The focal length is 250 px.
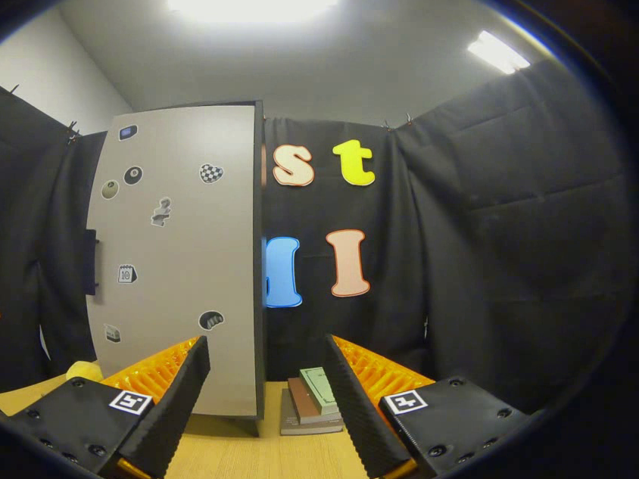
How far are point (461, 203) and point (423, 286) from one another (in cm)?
40.2

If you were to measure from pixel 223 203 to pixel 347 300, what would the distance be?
2.549 feet

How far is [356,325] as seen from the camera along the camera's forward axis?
98.0cm

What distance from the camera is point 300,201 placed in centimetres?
104.7

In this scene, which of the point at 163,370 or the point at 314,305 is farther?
the point at 314,305

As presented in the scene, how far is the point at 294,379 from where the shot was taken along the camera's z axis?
63.9 cm

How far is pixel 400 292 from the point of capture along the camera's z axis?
0.979 m

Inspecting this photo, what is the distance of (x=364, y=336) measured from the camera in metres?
0.977

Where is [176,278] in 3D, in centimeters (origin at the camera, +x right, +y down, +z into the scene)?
(-22.3, 7.3, 32.7)

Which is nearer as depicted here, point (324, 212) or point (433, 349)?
point (433, 349)

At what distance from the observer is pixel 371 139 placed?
1.188 metres

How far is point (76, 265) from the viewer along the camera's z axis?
0.639 m

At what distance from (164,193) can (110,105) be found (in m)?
2.301

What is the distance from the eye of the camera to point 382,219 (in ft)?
3.556

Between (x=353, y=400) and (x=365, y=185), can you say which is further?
(x=365, y=185)

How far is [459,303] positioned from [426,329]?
220 mm

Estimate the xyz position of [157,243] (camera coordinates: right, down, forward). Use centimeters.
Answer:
(-26.1, 0.7, 32.8)

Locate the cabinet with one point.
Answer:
(174, 264)
